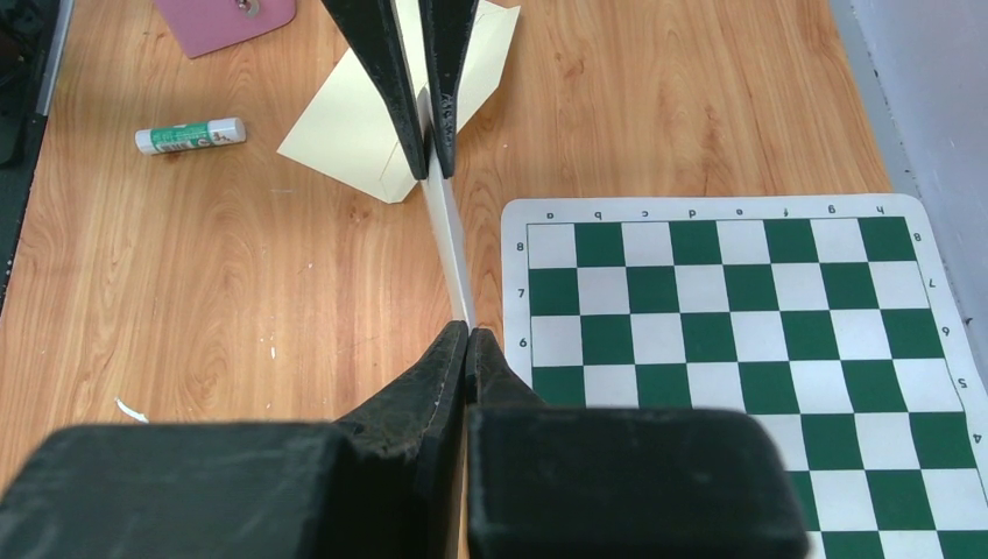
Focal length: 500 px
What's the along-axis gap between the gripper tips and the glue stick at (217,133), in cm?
26.7 cm.
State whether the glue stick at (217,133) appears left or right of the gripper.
left
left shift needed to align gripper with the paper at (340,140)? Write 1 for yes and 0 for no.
1
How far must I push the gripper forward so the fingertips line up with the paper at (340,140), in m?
That'd be 0.276 m.
